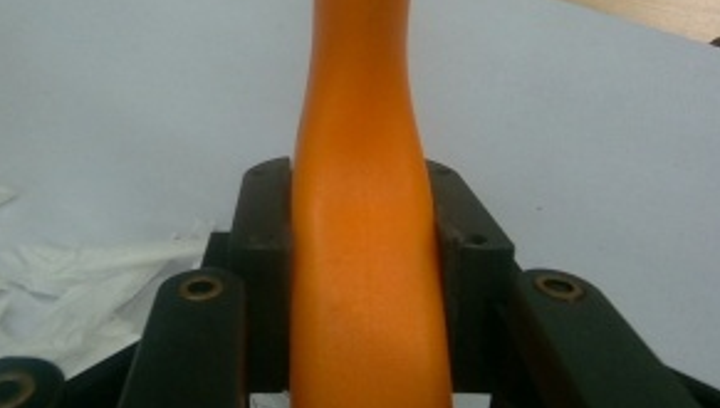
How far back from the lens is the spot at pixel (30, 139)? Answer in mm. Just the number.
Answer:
208
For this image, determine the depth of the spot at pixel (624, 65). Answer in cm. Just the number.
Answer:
22.1
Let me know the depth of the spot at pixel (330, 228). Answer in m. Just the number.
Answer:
0.083
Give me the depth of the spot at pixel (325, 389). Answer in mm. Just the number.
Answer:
70
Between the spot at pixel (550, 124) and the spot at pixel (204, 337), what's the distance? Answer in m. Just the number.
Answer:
0.177
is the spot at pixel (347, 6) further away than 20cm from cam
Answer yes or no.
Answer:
no
